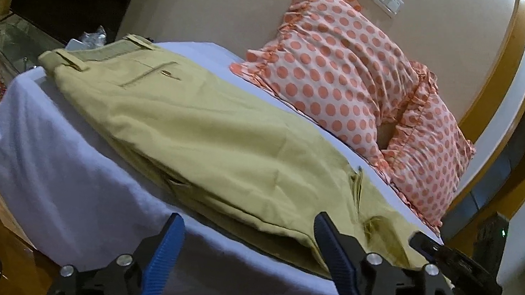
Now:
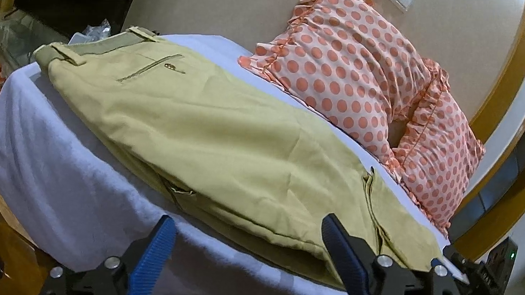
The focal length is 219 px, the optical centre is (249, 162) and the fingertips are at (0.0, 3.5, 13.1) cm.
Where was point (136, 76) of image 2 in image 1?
[136, 82]
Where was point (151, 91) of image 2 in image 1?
[149, 95]
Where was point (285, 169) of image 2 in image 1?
[272, 166]
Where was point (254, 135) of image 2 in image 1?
[244, 135]
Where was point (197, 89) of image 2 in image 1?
[191, 93]
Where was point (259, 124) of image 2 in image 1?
[248, 125]
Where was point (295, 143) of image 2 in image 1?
[283, 143]
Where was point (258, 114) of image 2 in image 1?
[247, 116]
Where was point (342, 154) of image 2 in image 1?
[330, 155]
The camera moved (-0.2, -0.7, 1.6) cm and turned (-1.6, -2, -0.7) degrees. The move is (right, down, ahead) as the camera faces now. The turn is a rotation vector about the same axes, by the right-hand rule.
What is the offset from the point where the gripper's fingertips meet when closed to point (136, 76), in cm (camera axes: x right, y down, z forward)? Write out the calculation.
In image 1: (136, 82)
Lens distortion: too large to triangulate
Depth by eye ≈ 15.3 cm
Right of the camera ≈ -9.4 cm
Down from the camera ≈ -7.1 cm
Offset = (right, down, depth) − fingertips = (-9.4, -7.1, 15.3) − (0.0, 3.5, 13.1) = (-9.4, -10.6, 2.2) cm
Would the fingertips close on that exact spot? no
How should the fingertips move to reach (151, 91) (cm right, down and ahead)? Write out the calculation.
In image 1: (149, 95)
Lens distortion: too large to triangulate
Depth by eye ≈ 14.3 cm
Right of the camera ≈ -7.2 cm
Down from the camera ≈ -5.2 cm
Offset = (right, down, depth) − fingertips = (-7.2, -5.2, 14.3) − (0.0, 3.5, 13.1) = (-7.2, -8.7, 1.2) cm
Would the fingertips close on that exact spot? no
